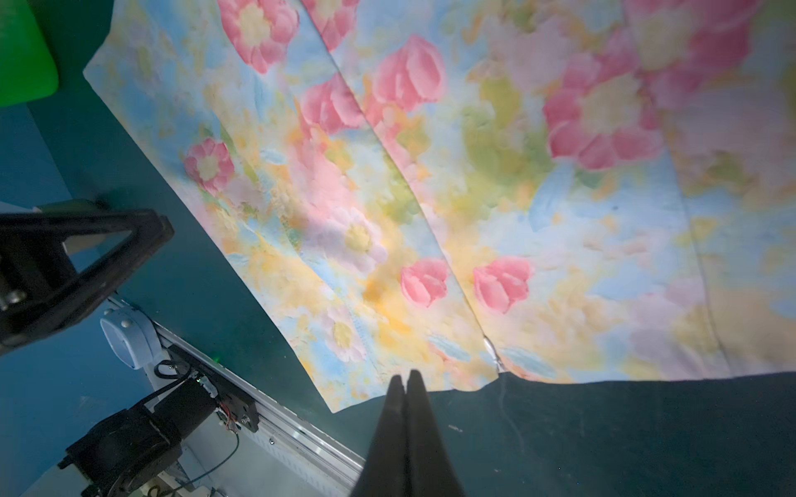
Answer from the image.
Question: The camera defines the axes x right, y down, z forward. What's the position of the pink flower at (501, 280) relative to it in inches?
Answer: (2.2, 1.0, 5.9)

